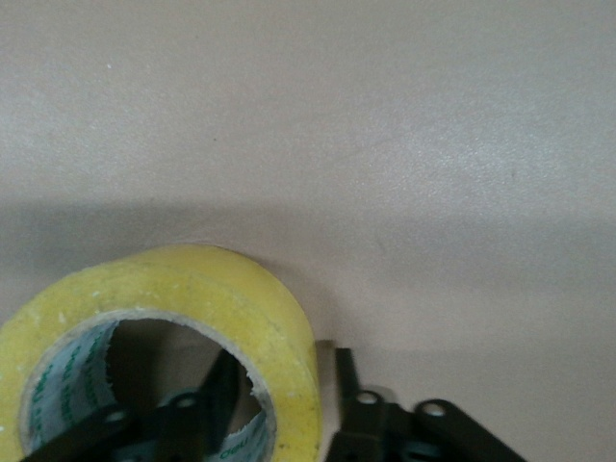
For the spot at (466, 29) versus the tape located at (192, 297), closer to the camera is the tape located at (192, 297).
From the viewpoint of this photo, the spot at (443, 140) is 14.9 cm away.
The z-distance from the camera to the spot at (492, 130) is 14.9 cm.
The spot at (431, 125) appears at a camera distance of 14.8 cm.
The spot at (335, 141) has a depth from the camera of 14.9 cm.
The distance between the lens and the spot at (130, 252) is 15.4 cm.
